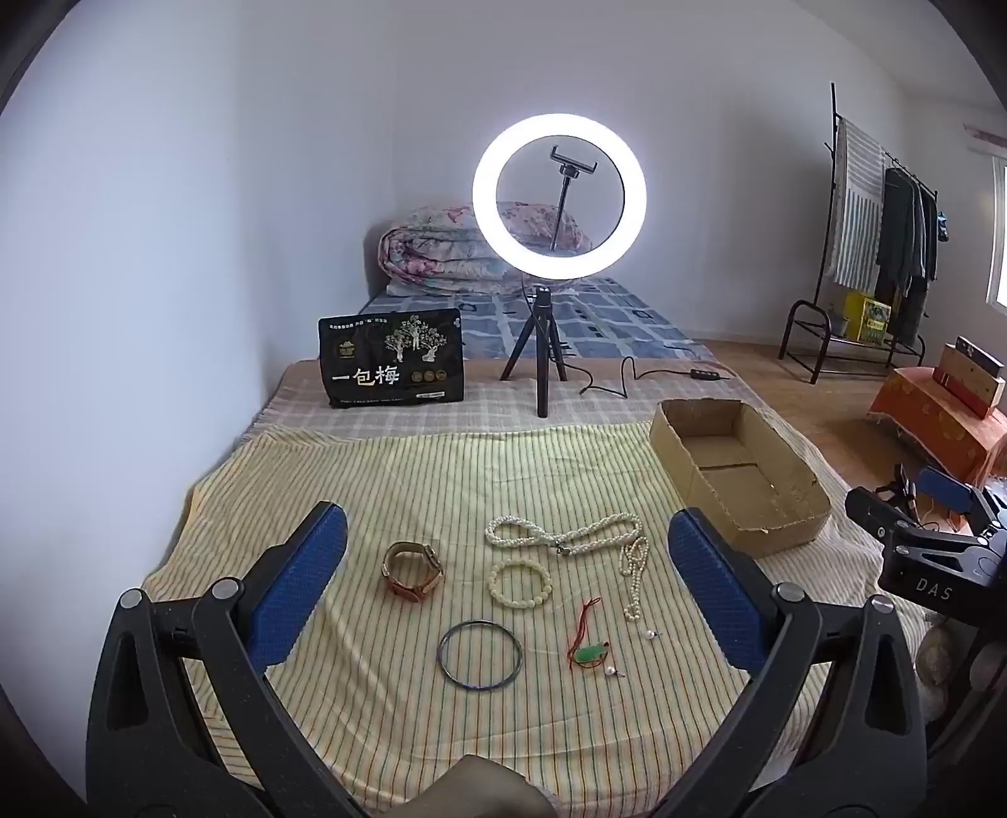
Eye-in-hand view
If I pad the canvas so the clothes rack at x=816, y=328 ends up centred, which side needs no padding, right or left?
Left.
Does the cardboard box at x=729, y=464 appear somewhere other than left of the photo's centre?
Yes.
